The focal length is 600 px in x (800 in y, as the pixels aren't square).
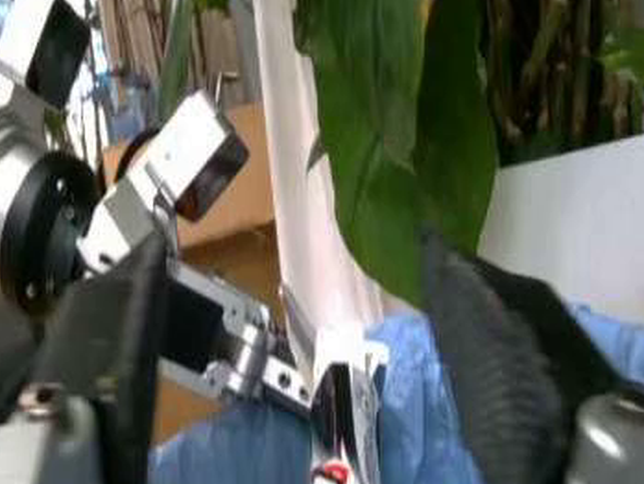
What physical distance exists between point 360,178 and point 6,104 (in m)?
0.235

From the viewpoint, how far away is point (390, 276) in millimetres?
427

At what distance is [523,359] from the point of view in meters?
0.101

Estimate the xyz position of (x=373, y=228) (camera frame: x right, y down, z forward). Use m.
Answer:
(0.035, -0.007, 0.432)

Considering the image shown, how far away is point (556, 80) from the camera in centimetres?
43.8

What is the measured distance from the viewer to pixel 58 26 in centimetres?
30.1

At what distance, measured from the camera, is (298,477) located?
285 millimetres

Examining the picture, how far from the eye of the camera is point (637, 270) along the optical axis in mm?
420

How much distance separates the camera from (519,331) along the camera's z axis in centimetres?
10.3

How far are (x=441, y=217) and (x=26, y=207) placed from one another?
249mm

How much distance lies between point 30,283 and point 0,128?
0.063m

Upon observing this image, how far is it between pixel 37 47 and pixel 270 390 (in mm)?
178

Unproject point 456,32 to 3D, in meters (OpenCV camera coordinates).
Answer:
(0.077, -0.091, 0.367)

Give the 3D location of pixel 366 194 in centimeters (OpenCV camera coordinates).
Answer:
(3.0, -2.5, 43.4)

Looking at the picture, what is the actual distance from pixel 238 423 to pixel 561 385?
20.6 cm

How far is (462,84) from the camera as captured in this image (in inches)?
14.61

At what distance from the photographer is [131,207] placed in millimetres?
271

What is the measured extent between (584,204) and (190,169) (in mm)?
263
